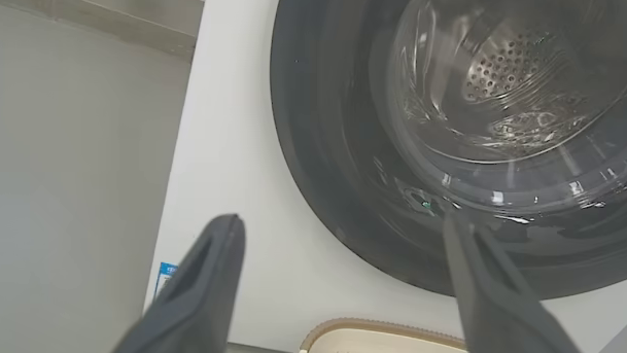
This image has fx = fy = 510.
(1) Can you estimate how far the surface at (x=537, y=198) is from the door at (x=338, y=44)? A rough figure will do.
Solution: 28 centimetres or so.
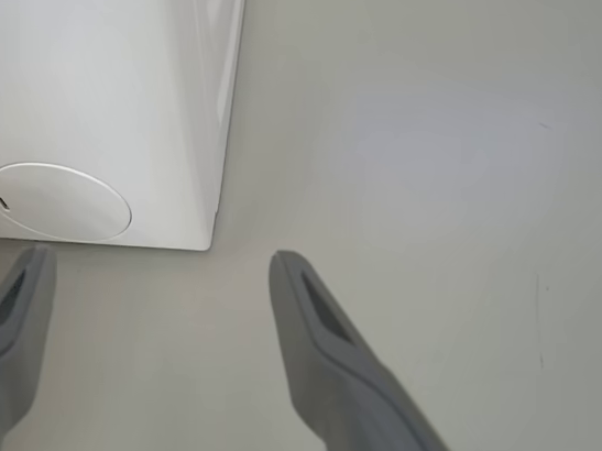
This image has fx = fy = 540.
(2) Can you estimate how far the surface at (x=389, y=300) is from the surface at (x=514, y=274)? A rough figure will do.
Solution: 9 centimetres or so.
